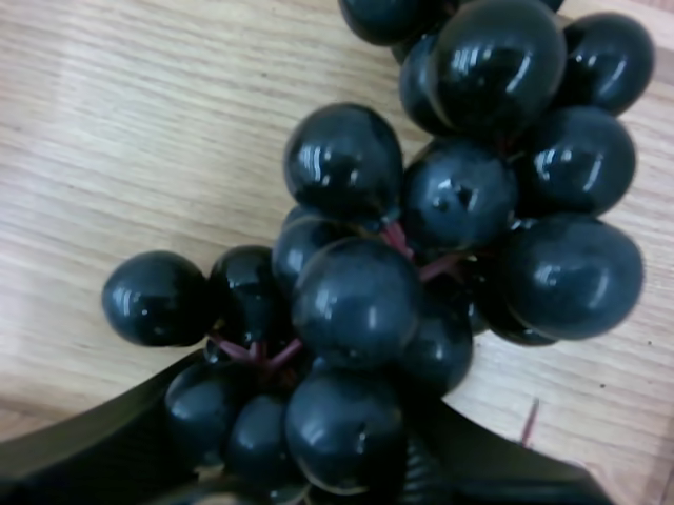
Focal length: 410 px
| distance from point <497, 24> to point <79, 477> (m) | 0.10 |
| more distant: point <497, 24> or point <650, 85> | point <650, 85> |
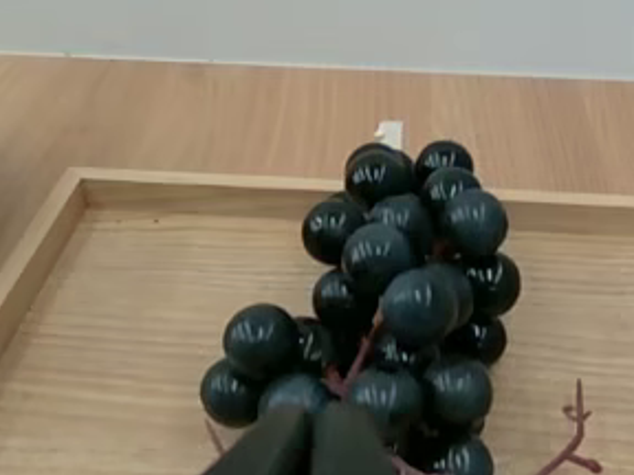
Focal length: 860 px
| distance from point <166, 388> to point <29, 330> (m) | 0.06 |
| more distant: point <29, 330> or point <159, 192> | point <159, 192> |
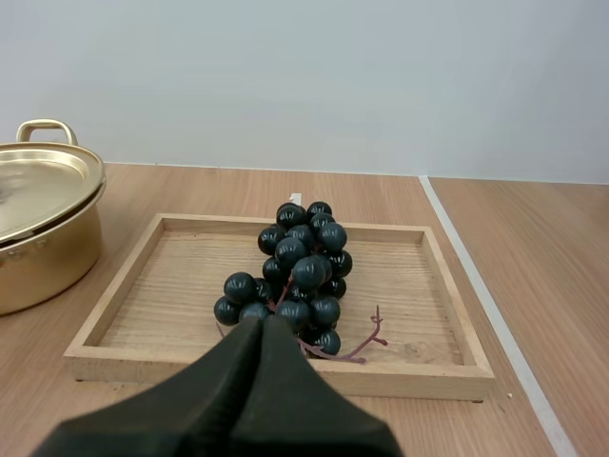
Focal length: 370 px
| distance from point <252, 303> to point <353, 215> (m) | 0.20 |
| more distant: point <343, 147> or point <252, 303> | point <343, 147> |
